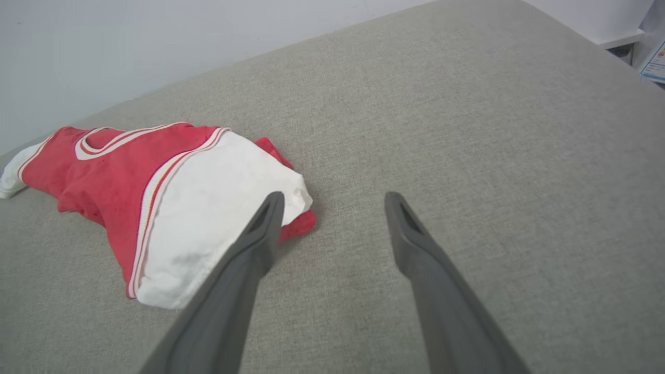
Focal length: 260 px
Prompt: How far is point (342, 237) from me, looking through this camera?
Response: 18 cm.

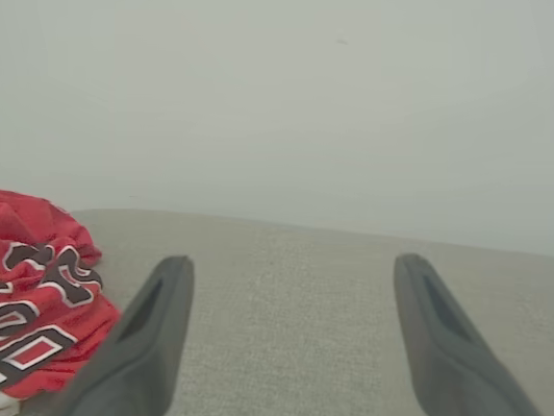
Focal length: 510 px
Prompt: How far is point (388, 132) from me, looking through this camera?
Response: 61 cm.

